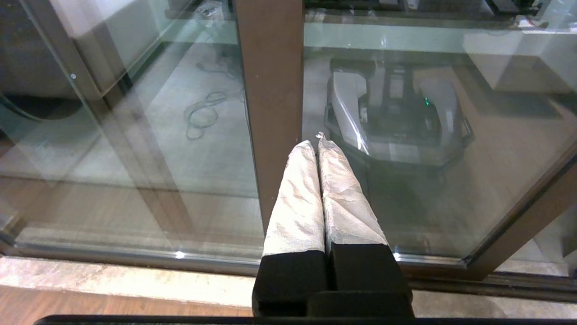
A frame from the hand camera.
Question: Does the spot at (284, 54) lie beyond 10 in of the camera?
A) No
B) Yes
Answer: A)

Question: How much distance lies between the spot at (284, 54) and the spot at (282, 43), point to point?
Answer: 0.3 in

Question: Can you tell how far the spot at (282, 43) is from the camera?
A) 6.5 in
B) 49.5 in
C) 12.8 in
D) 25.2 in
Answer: A)

